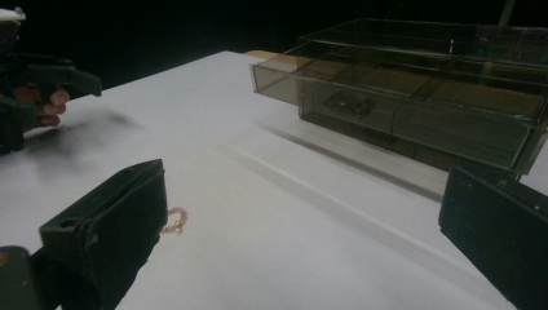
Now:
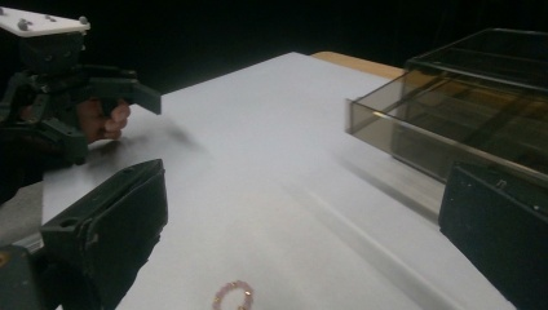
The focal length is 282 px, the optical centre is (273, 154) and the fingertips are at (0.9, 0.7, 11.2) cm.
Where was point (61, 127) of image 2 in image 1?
[9, 100]
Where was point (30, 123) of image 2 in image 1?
out of view
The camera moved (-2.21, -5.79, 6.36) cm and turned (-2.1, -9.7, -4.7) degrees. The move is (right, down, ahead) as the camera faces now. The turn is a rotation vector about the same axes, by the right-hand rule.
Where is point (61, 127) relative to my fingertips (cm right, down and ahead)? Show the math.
Match in image 1: (9, 100)
Lens distortion: small
With the camera's turn undone = (9, 100) rotated by (2.1, 9.7, 4.7) degrees = (90, 79)
Parallax in y = 79 - 127 = -48 px
Pixels from centre = 79 - 154 = -75 px
Depth = (focal length · move down - pixels from centre · move ahead) / parallax = (282 · (-5.79) - (-75) · 6.36) / (-48) = (-1632.78 - (-477)) / (-48) = -1155.78 / (-48) = 24.1 cm
Right of the camera ≈ -18.4 cm
Down from the camera ≈ -2.4 cm
Offset = (right, down, depth) - fingertips = (-18.4, -2.4, 24.1) - (0.9, 0.7, 11.2) = (-19.3, -3.1, 12.9) cm
Between the fingers? no
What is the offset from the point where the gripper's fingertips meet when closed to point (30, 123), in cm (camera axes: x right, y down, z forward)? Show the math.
Match in image 1: out of view, so can't triangulate
Estimated depth ≈ 23.0 cm
Right of the camera ≈ -20.1 cm
Down from the camera ≈ -2.6 cm
Offset = (right, down, depth) - fingertips = (-20.1, -2.6, 23.0) - (0.9, 0.7, 11.2) = (-21.0, -3.3, 11.8) cm
Between the fingers? no
